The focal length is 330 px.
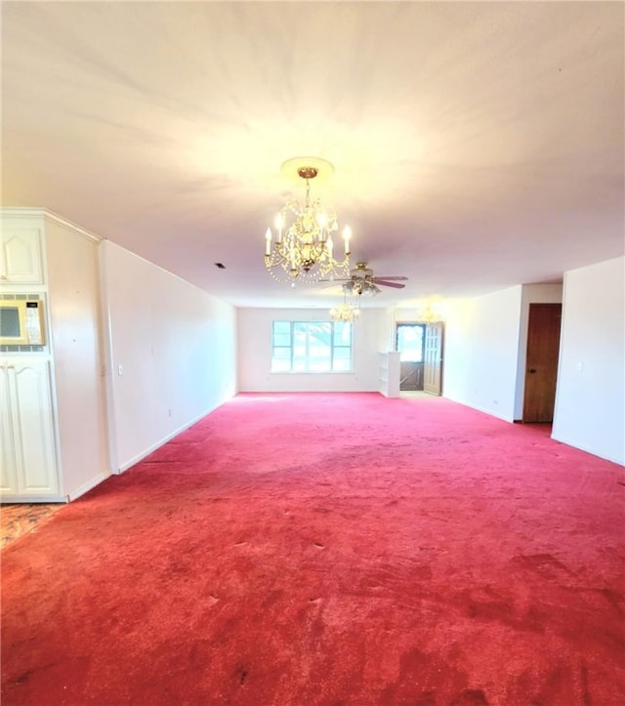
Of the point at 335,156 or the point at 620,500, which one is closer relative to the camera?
the point at 335,156

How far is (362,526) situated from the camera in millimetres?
2445

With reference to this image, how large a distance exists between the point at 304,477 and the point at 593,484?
111 inches

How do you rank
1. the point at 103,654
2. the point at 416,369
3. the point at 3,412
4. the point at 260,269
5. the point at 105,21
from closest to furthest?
the point at 105,21 < the point at 103,654 < the point at 3,412 < the point at 260,269 < the point at 416,369

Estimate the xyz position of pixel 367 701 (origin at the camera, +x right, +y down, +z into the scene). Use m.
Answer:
(0.21, 1.33, 1.25)

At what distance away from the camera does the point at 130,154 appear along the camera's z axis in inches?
68.5

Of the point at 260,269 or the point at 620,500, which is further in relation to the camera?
the point at 260,269

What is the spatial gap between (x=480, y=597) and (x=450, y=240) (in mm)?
2856

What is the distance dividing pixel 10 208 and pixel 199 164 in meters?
1.79

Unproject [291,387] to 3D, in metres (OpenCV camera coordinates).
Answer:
(-0.58, 0.95, 9.08)

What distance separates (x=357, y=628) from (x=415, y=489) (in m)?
1.66

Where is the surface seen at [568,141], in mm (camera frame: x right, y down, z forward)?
(1258, -1040, 1608)

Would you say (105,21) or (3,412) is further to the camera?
(3,412)

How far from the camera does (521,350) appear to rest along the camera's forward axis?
563 cm

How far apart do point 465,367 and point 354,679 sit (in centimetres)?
701

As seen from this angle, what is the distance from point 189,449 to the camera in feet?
13.8

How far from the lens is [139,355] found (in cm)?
386

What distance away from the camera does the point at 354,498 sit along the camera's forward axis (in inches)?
114

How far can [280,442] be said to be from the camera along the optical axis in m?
4.47

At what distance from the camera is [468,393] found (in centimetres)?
727

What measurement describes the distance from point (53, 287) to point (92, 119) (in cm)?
175

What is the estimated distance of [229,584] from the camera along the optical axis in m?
1.86

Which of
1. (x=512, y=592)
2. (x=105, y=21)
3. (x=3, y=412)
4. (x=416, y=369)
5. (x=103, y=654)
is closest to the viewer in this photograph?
(x=105, y=21)
